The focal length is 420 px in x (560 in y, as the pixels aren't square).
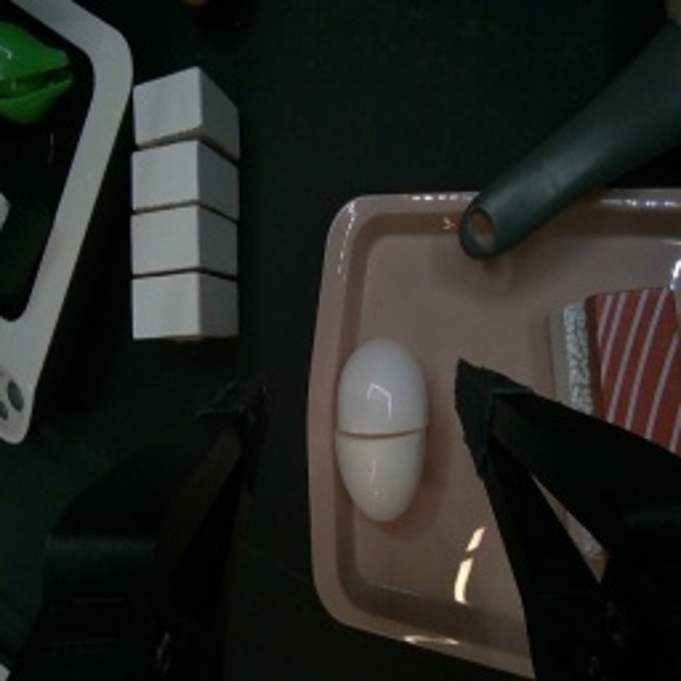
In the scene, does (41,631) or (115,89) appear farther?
(115,89)

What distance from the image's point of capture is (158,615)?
71 millimetres

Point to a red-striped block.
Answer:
[626,360]

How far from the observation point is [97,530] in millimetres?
71

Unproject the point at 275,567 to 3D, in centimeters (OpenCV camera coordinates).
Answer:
(-3.6, 9.4, 23.0)

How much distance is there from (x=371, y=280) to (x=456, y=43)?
0.311 ft

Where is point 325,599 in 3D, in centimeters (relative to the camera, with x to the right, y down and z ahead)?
(-0.7, 9.7, 20.8)

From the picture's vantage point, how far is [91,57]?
228 millimetres

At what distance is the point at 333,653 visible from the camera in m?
0.22

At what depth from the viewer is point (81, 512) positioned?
0.244ft

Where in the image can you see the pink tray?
(506, 254)

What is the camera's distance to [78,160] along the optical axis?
22.6 centimetres

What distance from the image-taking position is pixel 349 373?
0.19m

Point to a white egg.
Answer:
[379, 429]

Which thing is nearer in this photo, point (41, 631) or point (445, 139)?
point (41, 631)

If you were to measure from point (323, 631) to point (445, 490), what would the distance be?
88 millimetres

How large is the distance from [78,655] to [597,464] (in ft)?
0.31

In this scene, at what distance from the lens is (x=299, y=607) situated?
0.23 meters

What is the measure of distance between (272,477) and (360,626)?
73 millimetres

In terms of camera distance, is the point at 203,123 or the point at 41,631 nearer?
the point at 41,631
